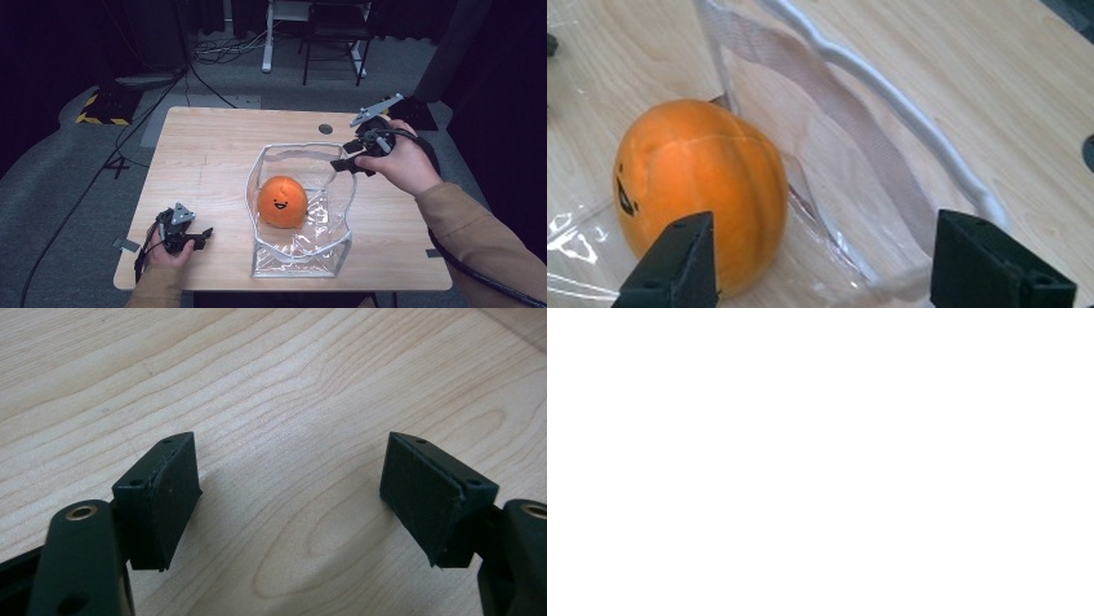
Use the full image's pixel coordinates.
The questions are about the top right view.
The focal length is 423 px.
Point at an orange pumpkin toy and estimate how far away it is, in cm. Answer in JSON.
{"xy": [699, 191], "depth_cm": 22.9}
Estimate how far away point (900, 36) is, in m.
0.415
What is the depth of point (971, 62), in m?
0.406
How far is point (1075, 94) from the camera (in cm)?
39.5
